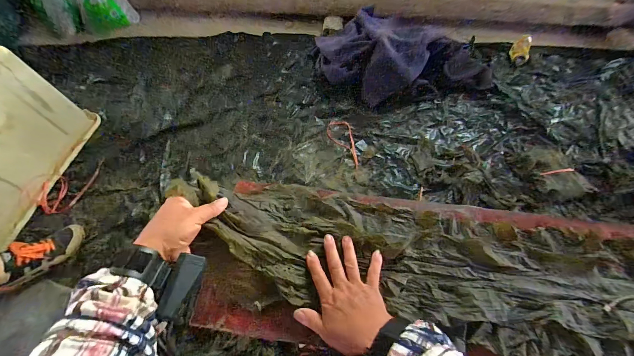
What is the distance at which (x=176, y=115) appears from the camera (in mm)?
1144

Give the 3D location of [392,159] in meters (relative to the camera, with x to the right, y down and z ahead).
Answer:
(0.283, -0.069, 1.026)

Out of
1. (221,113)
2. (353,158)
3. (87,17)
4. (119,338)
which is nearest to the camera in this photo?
(119,338)

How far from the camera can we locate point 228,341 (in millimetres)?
702

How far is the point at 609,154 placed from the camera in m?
1.019

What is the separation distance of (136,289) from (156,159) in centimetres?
90.6

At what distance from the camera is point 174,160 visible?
103.6 centimetres

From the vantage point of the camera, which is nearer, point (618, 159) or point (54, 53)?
point (618, 159)

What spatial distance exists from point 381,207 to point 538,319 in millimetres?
266

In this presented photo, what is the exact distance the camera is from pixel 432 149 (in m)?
1.055

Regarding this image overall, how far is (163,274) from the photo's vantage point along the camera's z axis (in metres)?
0.305

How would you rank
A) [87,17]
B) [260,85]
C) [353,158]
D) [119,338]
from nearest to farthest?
[119,338], [353,158], [260,85], [87,17]

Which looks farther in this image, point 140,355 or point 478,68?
point 478,68

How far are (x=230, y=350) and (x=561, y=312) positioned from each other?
0.692 meters

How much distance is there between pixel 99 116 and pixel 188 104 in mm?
379

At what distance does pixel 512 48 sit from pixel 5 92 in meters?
2.023

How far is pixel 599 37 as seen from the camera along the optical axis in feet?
5.011

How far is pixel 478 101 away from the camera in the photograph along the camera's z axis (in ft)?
3.985

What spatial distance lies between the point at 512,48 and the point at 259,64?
1.253 meters

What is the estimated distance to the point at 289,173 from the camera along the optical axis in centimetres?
98.8

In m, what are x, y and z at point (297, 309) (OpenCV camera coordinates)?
(-0.028, 0.191, 0.396)

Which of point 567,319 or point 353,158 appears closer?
point 567,319

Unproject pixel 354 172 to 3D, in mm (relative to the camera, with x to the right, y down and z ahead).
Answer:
(142, -19, 1018)
